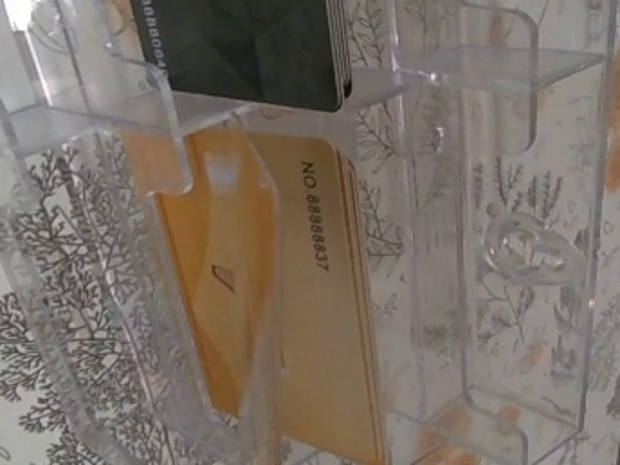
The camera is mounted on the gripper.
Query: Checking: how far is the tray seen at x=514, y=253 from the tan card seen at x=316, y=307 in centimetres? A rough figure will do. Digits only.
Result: 20
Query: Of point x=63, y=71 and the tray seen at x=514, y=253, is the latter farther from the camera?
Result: Yes.
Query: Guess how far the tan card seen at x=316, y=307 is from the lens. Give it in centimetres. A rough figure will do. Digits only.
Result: 15
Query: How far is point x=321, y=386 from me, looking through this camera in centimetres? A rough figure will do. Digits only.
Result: 16
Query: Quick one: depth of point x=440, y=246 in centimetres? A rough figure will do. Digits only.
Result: 29
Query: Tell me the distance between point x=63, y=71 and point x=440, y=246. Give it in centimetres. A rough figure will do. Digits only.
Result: 17
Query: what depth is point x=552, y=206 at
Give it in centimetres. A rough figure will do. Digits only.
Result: 33
